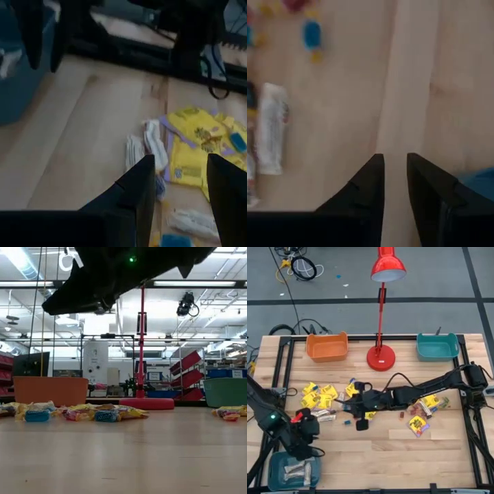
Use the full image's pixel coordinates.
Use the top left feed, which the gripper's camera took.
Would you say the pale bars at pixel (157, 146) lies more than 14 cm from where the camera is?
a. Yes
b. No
a

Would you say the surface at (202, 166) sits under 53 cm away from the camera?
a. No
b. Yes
b

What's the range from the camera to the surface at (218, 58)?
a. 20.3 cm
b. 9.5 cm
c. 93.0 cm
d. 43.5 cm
d

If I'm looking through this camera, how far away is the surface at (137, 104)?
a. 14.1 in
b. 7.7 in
a

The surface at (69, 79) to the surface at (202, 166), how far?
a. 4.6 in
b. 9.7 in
b

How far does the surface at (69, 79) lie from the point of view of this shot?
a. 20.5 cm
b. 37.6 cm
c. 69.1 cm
b

